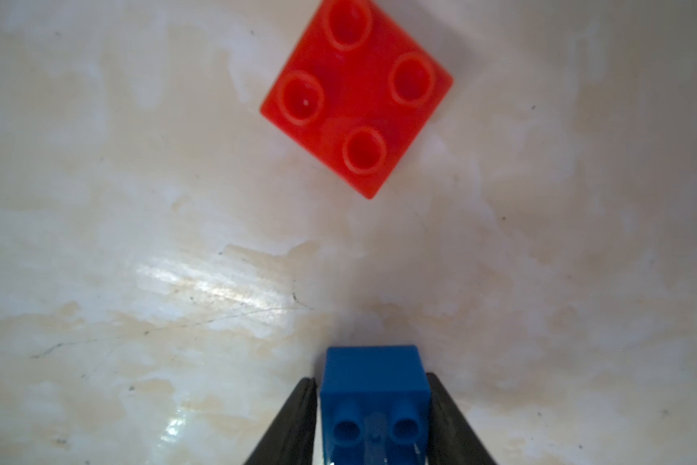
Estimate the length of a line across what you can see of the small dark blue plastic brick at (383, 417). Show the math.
Physical span ~ 3.1 cm
Edge pixels: (322, 419), (428, 416)
Span in pixels = sqrt((428 - 322)**2 + (419 - 416)**2) = 106 px
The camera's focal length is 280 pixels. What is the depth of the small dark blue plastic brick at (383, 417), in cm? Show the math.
Distance = focal length * physical span / span in pixels = 280 * 3.1 / 106 = 8.2 cm
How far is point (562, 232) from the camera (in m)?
0.090
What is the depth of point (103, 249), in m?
0.087
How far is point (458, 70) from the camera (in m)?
0.079
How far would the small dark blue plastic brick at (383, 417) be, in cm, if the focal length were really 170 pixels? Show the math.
Distance = focal length * physical span / span in pixels = 170 * 3.1 / 106 = 5.0 cm
